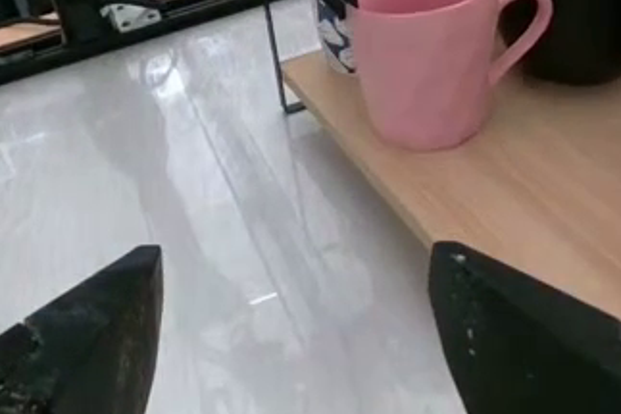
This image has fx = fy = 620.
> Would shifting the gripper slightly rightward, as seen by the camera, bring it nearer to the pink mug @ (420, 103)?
yes
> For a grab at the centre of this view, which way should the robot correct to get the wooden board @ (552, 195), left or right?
right
